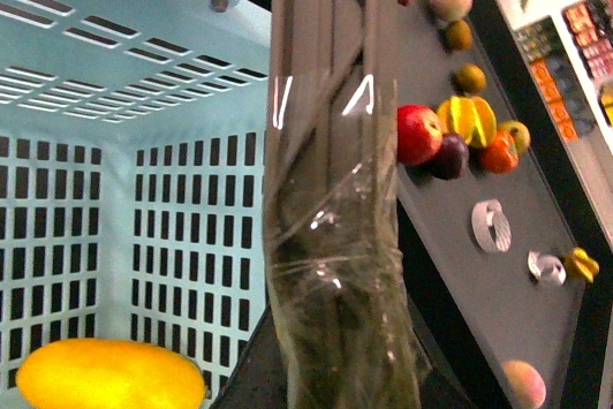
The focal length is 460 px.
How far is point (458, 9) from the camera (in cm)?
97.7
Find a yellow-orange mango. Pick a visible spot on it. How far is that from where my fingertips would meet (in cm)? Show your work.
Where the fingertips would meet: pixel (314, 277), depth ≈ 10.2 cm
Yellow-orange mango: pixel (111, 384), depth ≈ 27.6 cm
Forward = object depth − fingertip depth = 27.6 − 10.2 = 17.4 cm
Right of the fingertips ≈ -10.5 cm
Down from the fingertips ≈ 9.7 cm
Total distance = √(forward² + right² + down²) = √(17.4² + (-10.5)² + 9.7²) = 22.5 cm
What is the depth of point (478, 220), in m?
0.890
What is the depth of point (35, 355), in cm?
29.4
